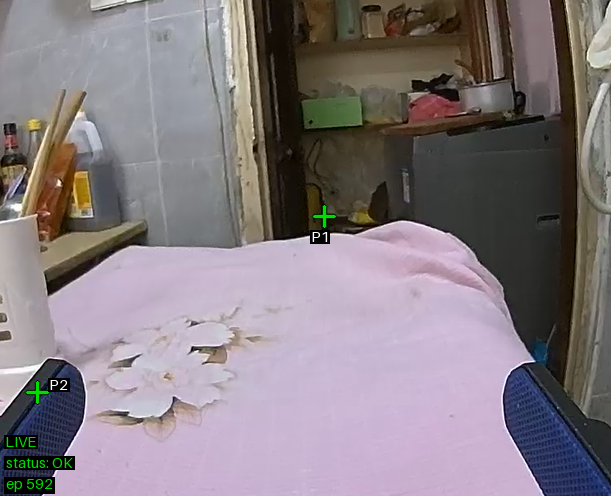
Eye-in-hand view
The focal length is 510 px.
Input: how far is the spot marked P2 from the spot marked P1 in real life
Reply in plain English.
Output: The spot marked P1 and the spot marked P2 are 212.2 cm apart.
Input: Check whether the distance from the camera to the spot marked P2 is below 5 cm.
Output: no
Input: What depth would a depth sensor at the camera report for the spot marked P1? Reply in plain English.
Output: The distance from the camera to the spot marked P1 is 220.1 cm.
